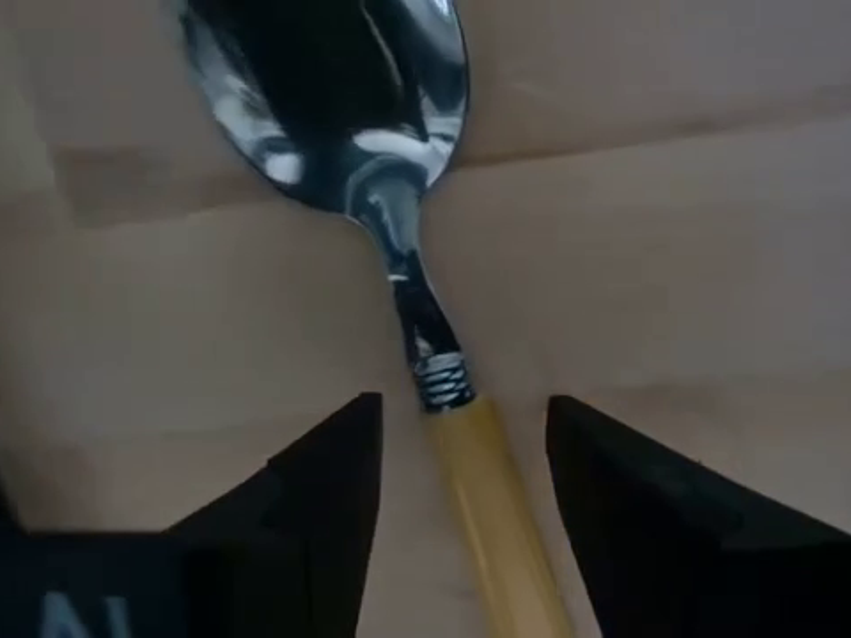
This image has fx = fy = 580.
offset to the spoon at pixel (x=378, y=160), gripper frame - left: 1.8 cm / up: 4.8 cm / forward: 1.1 cm
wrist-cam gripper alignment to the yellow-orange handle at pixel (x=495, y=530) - right: 0.6 cm / down: 3.0 cm
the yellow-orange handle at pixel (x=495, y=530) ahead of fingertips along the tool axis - 0.6 cm
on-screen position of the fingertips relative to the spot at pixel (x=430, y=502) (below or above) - above
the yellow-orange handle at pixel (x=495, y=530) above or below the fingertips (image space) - below
